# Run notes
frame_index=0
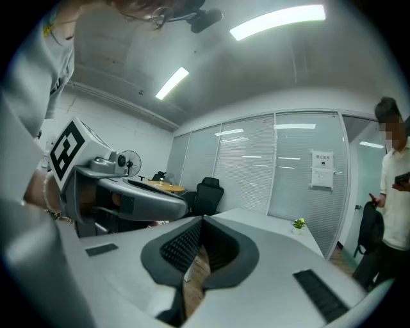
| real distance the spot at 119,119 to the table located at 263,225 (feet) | 13.0 |
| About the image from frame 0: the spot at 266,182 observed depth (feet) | 4.1 |
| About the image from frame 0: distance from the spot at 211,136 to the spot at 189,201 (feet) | 4.7 |
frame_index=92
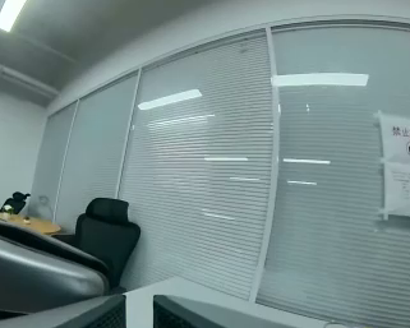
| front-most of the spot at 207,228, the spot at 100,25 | spot at 207,228 |
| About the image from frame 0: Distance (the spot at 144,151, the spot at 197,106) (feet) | 7.1 |
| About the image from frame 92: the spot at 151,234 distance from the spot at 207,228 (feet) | 1.3 |
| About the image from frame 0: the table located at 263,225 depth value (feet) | 2.6 |
